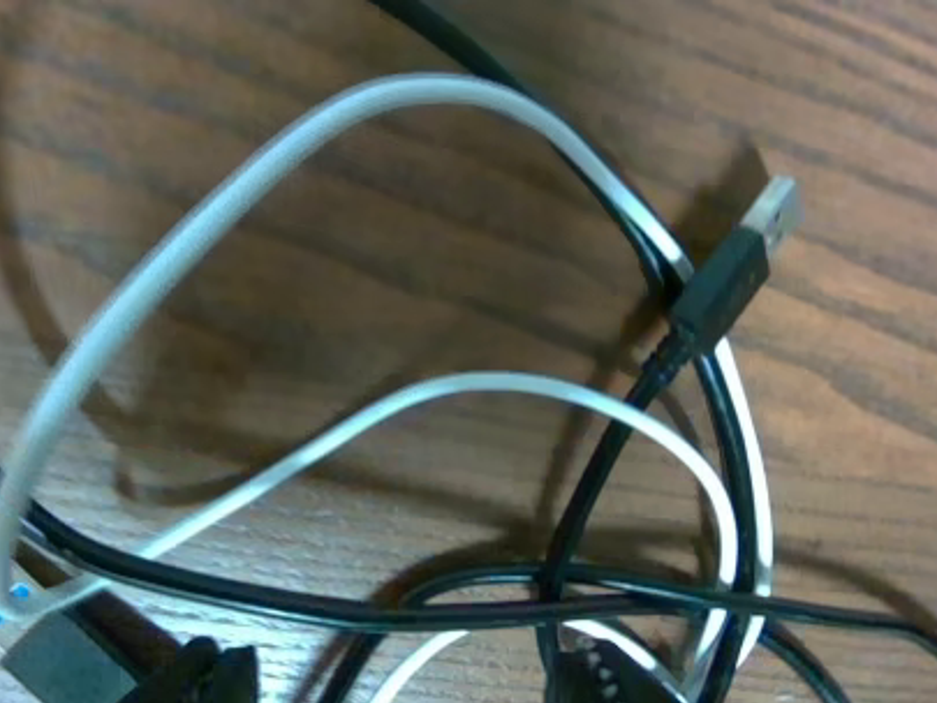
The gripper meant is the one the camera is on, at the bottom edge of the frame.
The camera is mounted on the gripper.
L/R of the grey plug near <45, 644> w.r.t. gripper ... left
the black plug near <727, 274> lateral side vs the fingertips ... right
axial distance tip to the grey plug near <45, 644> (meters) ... 0.026
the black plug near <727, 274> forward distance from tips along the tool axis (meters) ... 0.065
